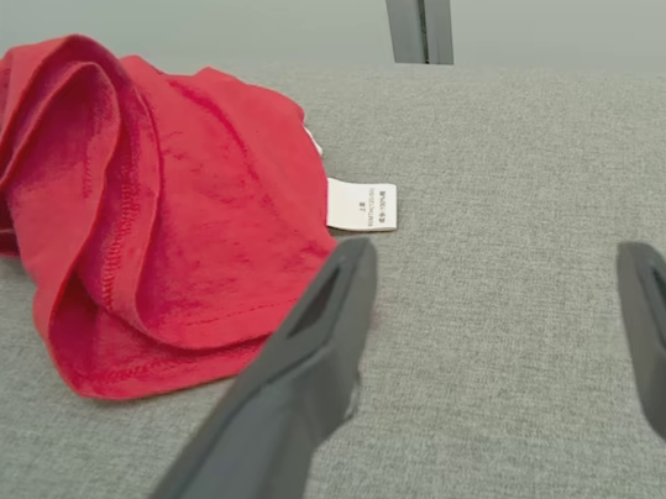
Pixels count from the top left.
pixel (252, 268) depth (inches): 9.7
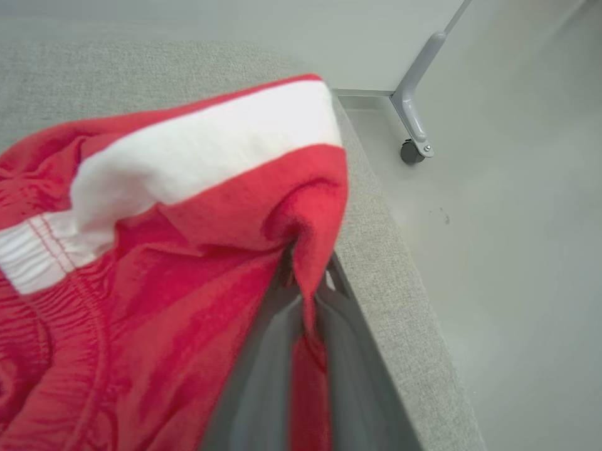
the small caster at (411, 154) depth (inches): 31.4
